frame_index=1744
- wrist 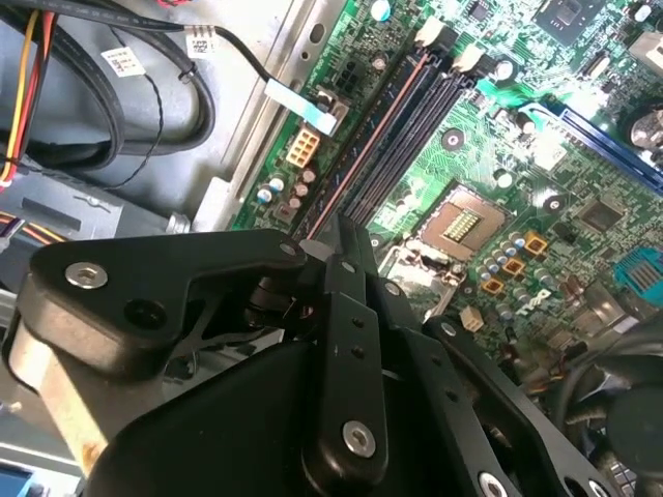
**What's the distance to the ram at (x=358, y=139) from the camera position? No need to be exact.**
20 centimeters

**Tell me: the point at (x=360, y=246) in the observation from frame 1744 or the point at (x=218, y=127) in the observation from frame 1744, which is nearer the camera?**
The point at (x=360, y=246) in the observation from frame 1744

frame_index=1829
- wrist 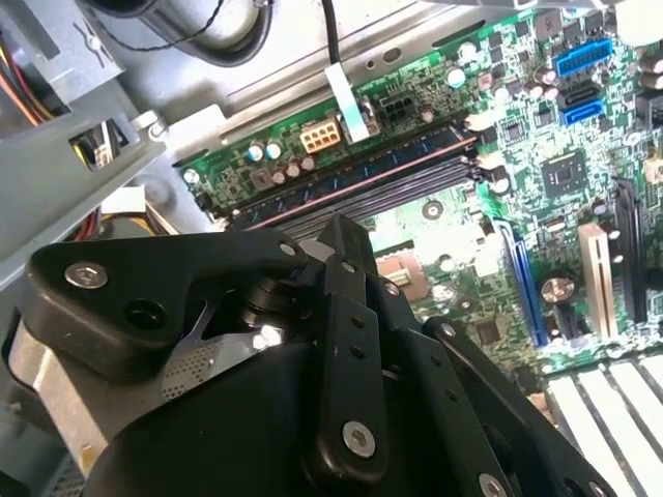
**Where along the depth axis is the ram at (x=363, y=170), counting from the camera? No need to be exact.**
20 centimeters

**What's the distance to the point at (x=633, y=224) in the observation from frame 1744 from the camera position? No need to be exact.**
24 centimeters

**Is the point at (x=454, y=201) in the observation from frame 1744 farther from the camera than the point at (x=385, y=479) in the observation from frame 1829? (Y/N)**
Y

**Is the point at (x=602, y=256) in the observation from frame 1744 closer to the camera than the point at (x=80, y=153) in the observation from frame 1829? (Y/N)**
N

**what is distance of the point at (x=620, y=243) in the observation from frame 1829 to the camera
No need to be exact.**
23 centimeters

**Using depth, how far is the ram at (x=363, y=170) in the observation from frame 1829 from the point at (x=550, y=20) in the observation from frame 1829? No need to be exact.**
11 centimeters

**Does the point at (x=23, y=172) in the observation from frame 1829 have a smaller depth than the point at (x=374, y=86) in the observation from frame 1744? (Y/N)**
Y

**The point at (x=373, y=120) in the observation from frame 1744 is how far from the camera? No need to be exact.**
19 centimeters

